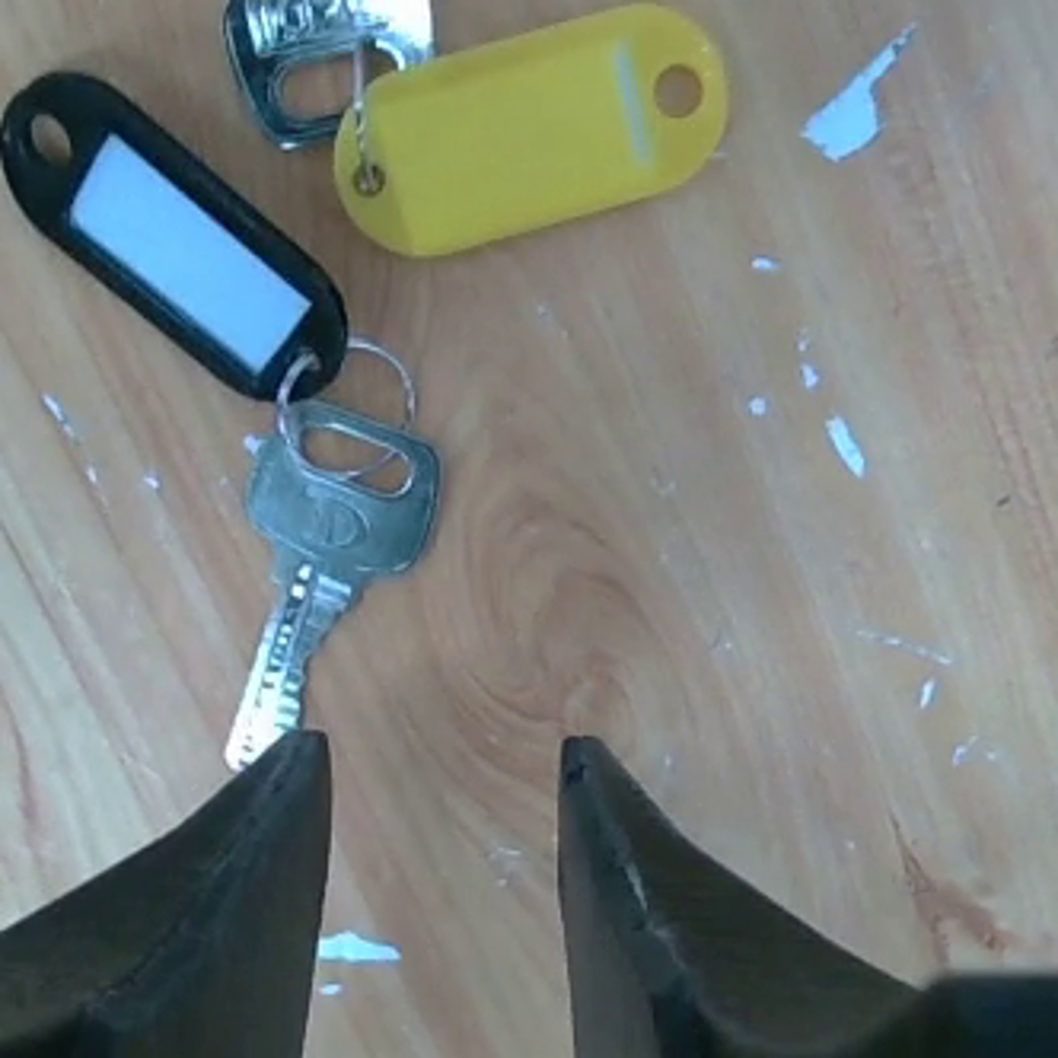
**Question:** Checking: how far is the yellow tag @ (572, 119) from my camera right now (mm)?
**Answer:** 150 millimetres.

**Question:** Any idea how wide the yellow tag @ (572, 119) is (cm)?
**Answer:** 2.1 centimetres.

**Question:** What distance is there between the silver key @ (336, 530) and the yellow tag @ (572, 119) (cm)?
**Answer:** 6.0 centimetres.

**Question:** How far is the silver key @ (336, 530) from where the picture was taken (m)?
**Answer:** 0.165 metres.

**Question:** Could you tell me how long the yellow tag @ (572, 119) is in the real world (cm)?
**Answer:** 4.9 centimetres.

